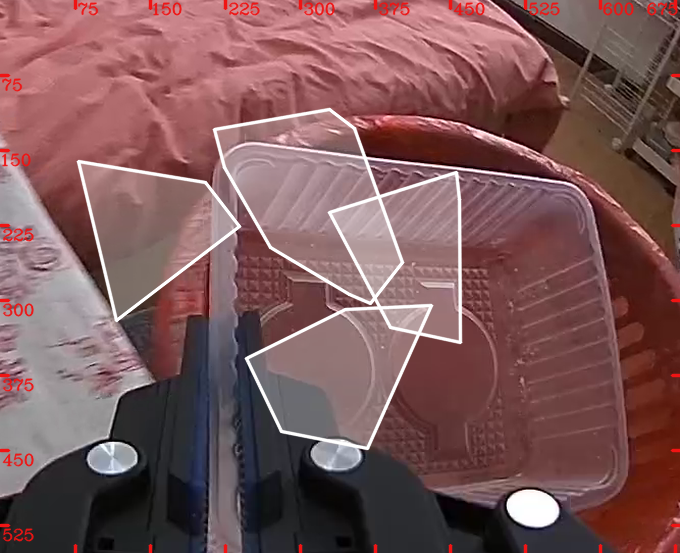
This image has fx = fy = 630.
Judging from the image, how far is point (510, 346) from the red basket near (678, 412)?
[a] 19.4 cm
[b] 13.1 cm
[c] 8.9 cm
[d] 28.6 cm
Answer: a
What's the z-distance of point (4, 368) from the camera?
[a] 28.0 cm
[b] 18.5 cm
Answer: b
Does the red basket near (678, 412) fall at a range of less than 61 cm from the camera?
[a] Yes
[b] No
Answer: a
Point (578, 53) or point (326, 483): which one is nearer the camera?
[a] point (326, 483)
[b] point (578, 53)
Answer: a
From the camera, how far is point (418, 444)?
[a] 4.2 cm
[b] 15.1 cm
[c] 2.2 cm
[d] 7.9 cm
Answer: b
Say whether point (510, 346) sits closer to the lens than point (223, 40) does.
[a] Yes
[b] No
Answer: a
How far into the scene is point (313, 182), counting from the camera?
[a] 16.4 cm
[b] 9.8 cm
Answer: a
